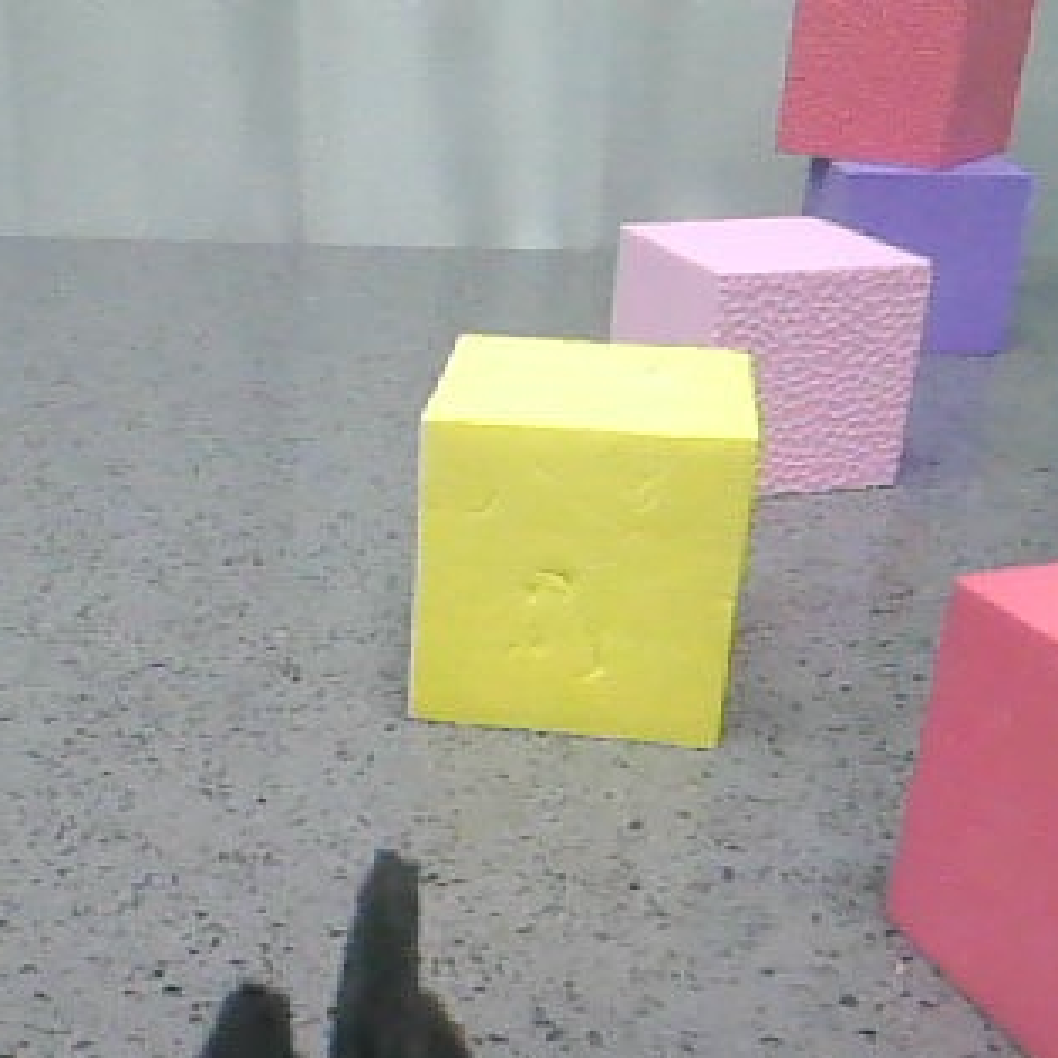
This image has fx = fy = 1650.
Not the length, the width: how wide is the yellow cube located at 591,470? Give it in cm. Tell me briefly.
Approximately 5.9 centimetres.
How far off is the yellow cube located at 591,470 from whoever took this picture? Give it in cm. Tell me briefly.
About 29.6 centimetres.
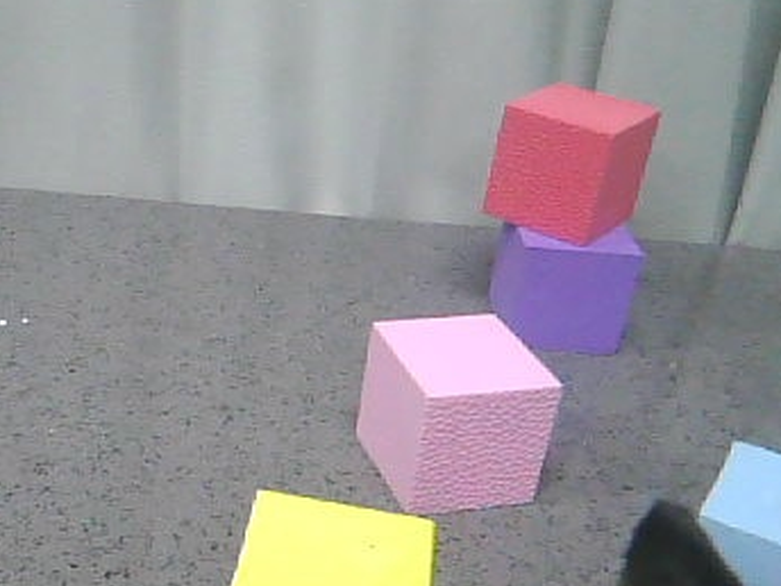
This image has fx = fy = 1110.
Not the length, the width: how wide is the pink cube located at 457,412? Give it in cm. Tell me briefly.
Approximately 9.2 centimetres.
How far off is the pink cube located at 457,412 from whoever took this picture? Give it in cm. Tell me briefly.
About 44.5 centimetres.
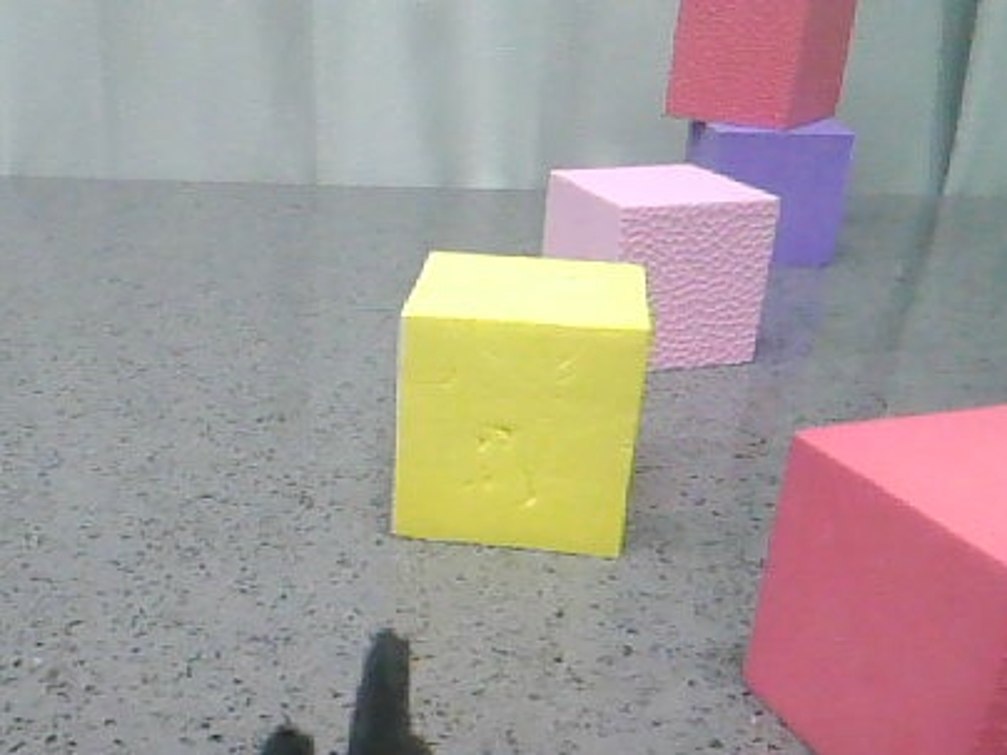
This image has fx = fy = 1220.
How far off is the yellow cube located at 524,350 from whoever took this picture? Give it in cm. Tell me briefly.
About 29.6 centimetres.
